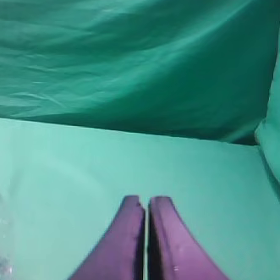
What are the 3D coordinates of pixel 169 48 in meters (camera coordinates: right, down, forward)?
(0.048, -0.147, 0.658)

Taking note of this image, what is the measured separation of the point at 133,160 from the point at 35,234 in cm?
19.8

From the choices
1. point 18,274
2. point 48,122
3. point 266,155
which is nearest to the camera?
point 18,274

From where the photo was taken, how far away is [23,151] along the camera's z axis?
0.651 meters

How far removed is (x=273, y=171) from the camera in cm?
60.6

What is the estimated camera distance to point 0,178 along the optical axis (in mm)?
592

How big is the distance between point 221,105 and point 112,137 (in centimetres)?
19.4

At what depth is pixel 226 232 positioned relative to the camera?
519 millimetres

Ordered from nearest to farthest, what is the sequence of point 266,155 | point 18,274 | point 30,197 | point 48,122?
point 18,274
point 30,197
point 266,155
point 48,122

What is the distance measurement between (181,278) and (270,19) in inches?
23.89

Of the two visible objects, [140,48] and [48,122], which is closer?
[140,48]

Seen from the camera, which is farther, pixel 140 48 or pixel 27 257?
pixel 140 48

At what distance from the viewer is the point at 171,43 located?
655mm

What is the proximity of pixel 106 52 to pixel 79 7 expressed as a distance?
0.084 meters

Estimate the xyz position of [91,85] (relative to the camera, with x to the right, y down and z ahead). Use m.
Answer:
(-0.085, -0.093, 0.712)

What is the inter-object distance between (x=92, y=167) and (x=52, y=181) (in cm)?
6.4

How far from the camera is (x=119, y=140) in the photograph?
0.694m

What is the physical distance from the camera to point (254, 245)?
50.1 centimetres

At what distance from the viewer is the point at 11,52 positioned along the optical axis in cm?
70.3

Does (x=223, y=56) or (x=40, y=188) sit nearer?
(x=40, y=188)

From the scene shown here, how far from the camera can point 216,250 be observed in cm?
49.4

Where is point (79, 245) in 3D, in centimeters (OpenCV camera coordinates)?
(-6.9, 12.0, 49.1)

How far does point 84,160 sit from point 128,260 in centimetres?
56.1
